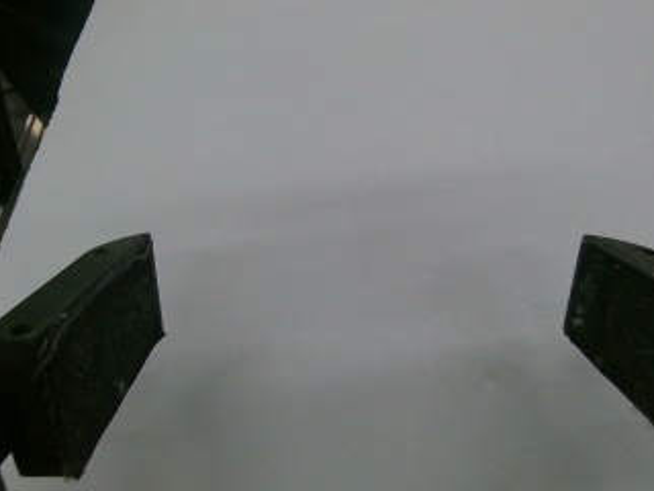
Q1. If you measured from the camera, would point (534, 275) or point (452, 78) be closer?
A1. point (534, 275)

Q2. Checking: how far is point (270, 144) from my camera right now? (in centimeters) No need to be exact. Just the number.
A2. 18

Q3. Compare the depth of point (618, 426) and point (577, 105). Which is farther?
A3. point (577, 105)

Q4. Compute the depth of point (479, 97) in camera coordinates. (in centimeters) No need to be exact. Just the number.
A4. 18

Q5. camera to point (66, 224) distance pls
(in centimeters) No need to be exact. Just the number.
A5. 16

